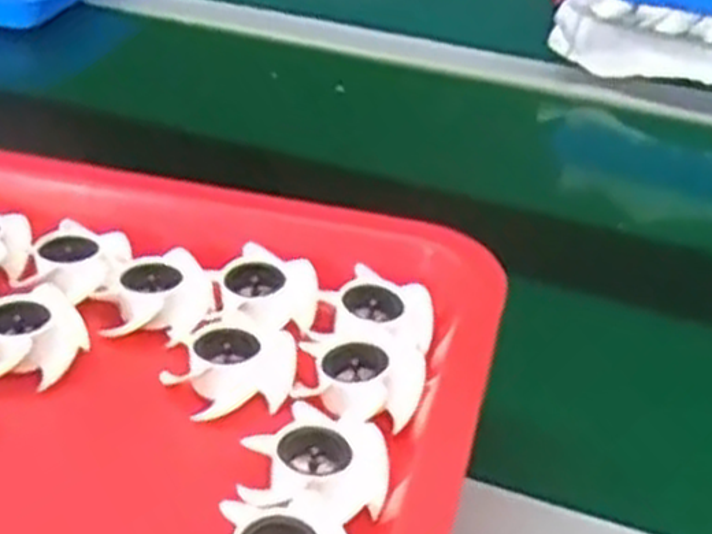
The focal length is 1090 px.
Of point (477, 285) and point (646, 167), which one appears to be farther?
point (646, 167)

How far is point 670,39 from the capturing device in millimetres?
775

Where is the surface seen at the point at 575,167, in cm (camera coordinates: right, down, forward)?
(17.1, -7.7, 85.7)

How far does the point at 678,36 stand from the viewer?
775mm

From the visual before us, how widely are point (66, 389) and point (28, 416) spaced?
0.051ft

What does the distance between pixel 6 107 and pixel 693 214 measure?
21.17 inches

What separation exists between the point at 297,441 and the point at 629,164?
0.580 m

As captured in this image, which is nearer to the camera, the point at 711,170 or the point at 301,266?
the point at 301,266

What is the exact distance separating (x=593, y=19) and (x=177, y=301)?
50.1cm

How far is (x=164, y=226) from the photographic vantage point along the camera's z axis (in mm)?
433

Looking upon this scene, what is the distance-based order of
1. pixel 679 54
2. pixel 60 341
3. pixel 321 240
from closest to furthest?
pixel 60 341 < pixel 321 240 < pixel 679 54

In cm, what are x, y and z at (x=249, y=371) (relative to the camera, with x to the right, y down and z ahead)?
(-3.6, 3.5, 36.3)

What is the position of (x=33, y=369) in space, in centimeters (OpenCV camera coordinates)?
(-11.0, 3.5, 36.6)

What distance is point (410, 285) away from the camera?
40.0cm

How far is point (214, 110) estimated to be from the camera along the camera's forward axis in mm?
834

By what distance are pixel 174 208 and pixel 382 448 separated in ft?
0.488

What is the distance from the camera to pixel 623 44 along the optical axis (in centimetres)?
78.3

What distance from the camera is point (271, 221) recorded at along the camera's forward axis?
428 mm

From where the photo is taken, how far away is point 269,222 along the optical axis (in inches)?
16.84

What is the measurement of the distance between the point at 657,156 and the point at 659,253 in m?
0.206

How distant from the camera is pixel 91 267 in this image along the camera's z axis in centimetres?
40.1

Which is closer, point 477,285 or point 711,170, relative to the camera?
point 477,285

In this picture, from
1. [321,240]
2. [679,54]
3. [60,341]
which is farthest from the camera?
[679,54]
